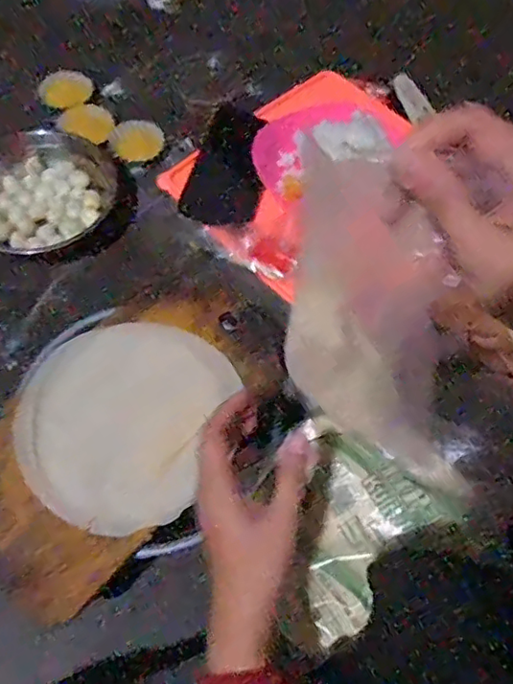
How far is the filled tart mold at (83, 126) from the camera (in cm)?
78.0
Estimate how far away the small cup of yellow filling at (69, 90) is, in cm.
80.3
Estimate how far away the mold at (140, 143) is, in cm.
77.5
